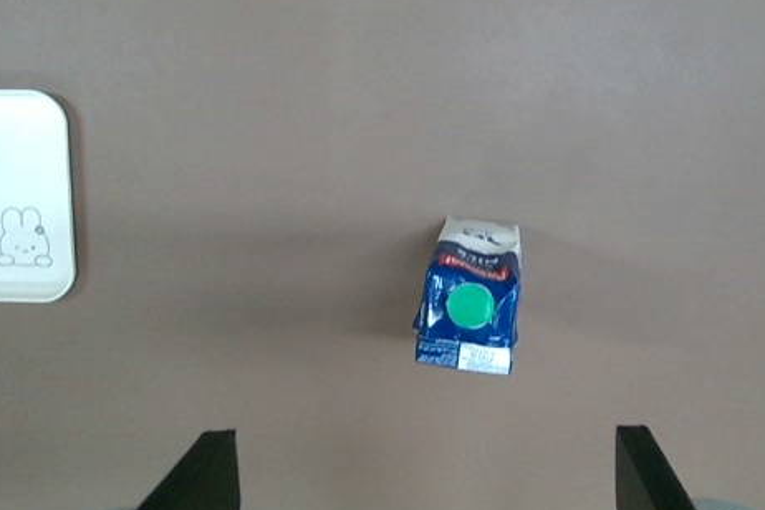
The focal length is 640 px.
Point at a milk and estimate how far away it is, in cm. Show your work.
Position in the image: (469, 303)
Opposite edges: (425, 289), (517, 301)
Apparent size = √((517 − 425)² + (301 − 289)²) = 93 px
Real size ≈ 6.9 cm
Depth = focal length × real size ÷ apparent size = 640 × 6.9 ÷ 93 = 47.5 cm
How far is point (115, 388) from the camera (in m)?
0.691
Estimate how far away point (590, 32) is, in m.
0.632
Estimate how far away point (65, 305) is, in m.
0.680
